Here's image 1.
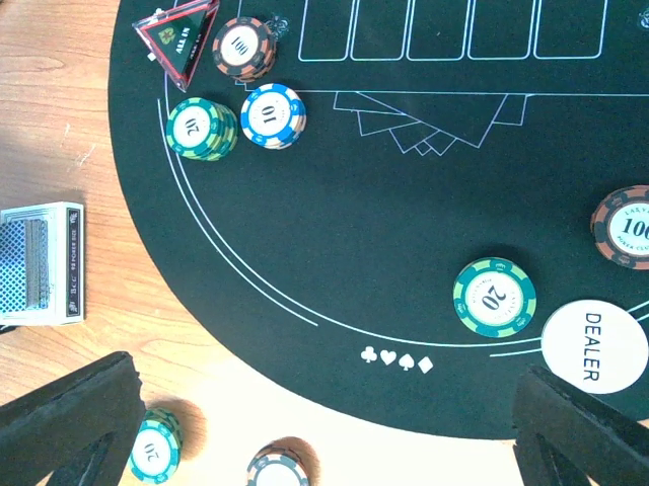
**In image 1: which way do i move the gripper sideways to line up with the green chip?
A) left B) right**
B

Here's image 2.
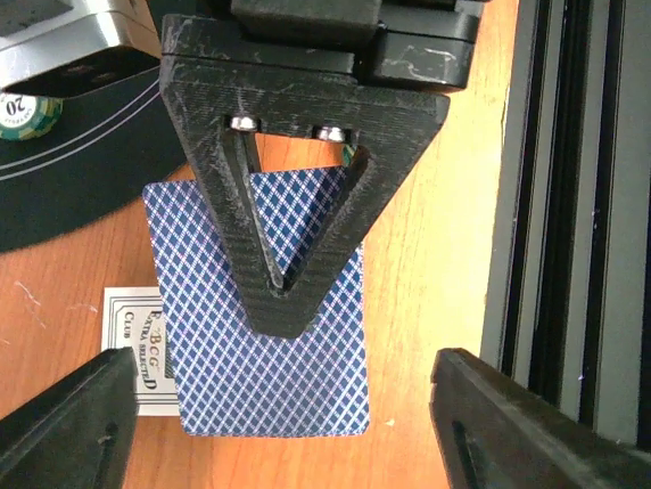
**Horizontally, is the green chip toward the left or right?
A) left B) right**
A

